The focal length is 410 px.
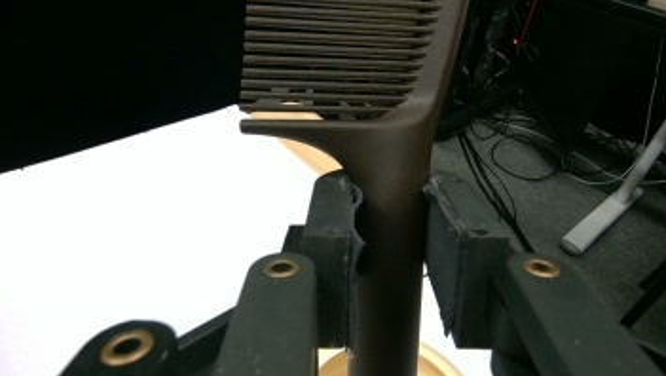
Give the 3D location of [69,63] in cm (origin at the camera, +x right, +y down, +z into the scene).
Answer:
(-46.0, -21.8, 73.6)

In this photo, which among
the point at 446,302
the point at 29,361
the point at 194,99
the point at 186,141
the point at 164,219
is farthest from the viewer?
the point at 194,99

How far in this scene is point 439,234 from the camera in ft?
0.280

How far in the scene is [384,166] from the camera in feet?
0.300

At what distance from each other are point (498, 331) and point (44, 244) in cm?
40.6

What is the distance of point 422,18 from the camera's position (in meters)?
0.089

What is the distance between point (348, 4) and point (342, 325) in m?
0.067

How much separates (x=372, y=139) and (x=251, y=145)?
0.418 m

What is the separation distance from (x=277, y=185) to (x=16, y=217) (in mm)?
238

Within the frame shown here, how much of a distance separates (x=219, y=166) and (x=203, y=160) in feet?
0.067

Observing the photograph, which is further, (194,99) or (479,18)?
(479,18)

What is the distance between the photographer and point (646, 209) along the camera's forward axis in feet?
4.653

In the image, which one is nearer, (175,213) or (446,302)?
(446,302)

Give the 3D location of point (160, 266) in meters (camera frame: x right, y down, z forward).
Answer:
(-0.145, 0.066, 0.357)

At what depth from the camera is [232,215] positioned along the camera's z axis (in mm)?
407

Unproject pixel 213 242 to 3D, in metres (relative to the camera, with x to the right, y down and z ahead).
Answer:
(-0.107, 0.049, 0.380)

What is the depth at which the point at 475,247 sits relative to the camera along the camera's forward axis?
0.235 feet

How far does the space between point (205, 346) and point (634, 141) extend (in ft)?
6.204

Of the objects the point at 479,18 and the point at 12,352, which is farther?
the point at 479,18

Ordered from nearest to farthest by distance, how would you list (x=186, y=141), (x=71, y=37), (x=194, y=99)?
1. (x=186, y=141)
2. (x=71, y=37)
3. (x=194, y=99)

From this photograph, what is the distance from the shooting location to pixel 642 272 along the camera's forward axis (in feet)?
3.963

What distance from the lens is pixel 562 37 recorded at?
1.448 meters

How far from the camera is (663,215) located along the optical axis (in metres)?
1.400
